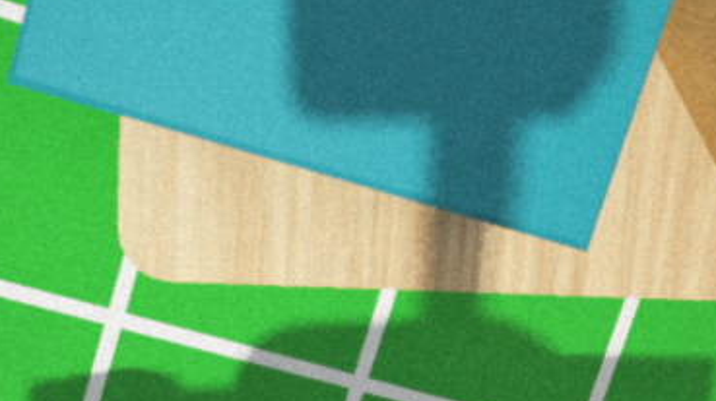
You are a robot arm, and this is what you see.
Query: Could you check which is nearer to the camera, the surface at (115, 361) or the block at (365, 24)?
Result: Should be the block at (365, 24).
Query: For this image, determine the depth of the surface at (321, 301).
Result: Maybe 14.8 centimeters.
Query: The surface at (111, 237) is how far from the camera?
Result: It's 13.8 centimeters away.
